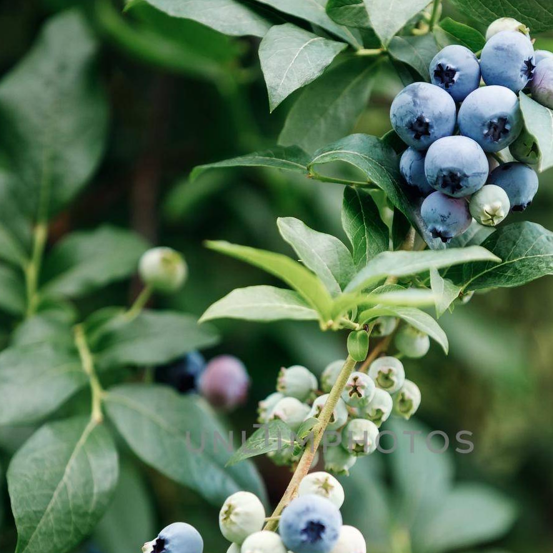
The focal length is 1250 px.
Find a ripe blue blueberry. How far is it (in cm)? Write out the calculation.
Position in the image: (423, 114)
Endpoints: (398, 133), (448, 96)
Size in the image = √((448 - 398)² + (133 - 96)²) = 62 px
Actual size ≈ 1.4 cm
Depth = focal length × actual size / size in the image = 1250 × 1.4 / 62 = 28.2 cm
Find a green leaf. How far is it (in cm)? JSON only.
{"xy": [530, 260], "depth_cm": 28.9}
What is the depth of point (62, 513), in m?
0.324
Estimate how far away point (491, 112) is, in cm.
27.7
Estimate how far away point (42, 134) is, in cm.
42.8
